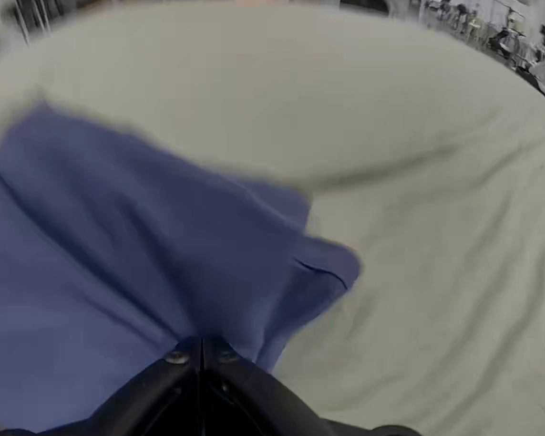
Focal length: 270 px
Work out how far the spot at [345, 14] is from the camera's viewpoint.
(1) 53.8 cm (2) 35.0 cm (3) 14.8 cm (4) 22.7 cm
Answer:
(1) 53.8 cm
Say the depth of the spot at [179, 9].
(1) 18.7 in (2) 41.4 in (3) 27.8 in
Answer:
(1) 18.7 in
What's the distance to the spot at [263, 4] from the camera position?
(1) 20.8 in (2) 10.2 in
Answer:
(1) 20.8 in
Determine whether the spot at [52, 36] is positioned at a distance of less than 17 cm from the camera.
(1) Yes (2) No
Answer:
(2) No
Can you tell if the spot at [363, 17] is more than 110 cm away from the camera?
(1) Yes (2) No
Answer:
(2) No
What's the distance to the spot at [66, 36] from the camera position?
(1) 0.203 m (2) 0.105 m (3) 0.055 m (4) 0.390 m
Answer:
(4) 0.390 m
